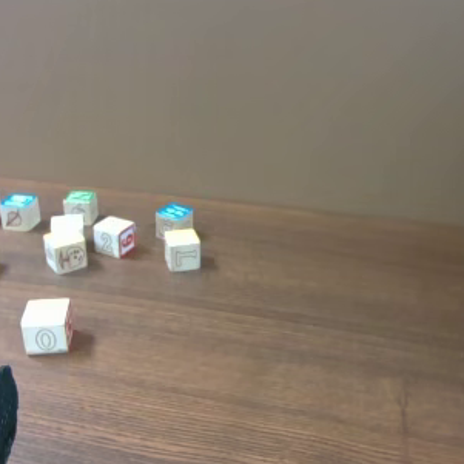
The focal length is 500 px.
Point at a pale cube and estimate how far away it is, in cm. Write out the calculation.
Pixel: (45, 319)
Edge pixels: (45, 299), (48, 353)
Span in the image = √((48 - 45)² + (353 - 299)²) = 54 px
True span ≈ 4.0 cm
Distance from the camera = focal length · true span / span in the image = 500 · 4.0 / 54 = 37.0 cm
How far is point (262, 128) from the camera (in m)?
0.606
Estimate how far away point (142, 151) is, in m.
0.642
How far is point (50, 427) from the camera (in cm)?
31.0
